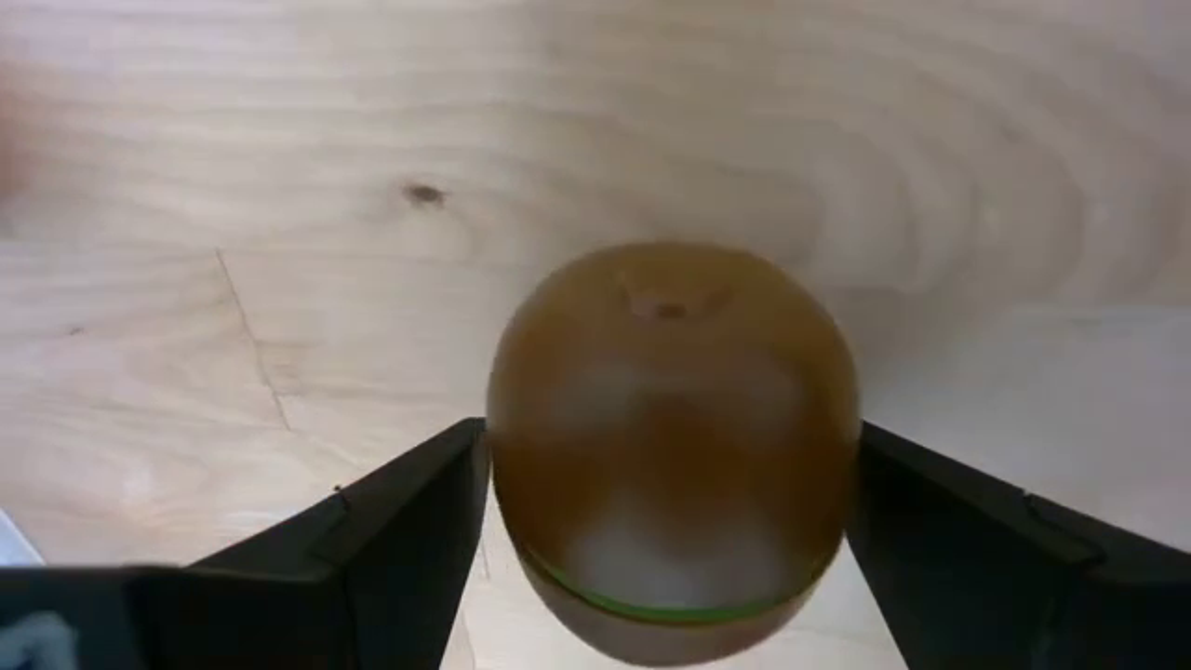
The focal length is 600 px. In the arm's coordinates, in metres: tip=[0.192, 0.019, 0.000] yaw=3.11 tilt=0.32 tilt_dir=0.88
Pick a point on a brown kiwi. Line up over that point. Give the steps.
Brown kiwi: at (672, 456)
Going straight down, the gripper lands at: (656, 440)
Error right in the picture ≈ 0.004 m
Error up in the picture ≈ 0.021 m (measured in the arm's xy plane; from this camera angle, the point appears below the landing spot)
Picture right, in the arm's axes = (cos(yaw), sin(yaw)) = (cos(3.11), sin(3.11)) = (-1.000, 0.032)
Picture up, in the arm's axes = (-sin(yaw), cos(yaw)) = (-0.032, -1.000)
Move = error right × picture right + error up × picture up = 0.004 × (-1.000, 0.032) + 0.021 × (-0.032, -1.000) = (-0.005, -0.021) m
Goal = tip + move = (0.192, 0.019) + (-0.005, -0.021) = (0.187, -0.002) m
Distance to move = √((-0.005)² + (-0.021)²) = 0.022 m
Lined up before the move (within 0.02 m)? 0.022 ≥ 0.02, so no
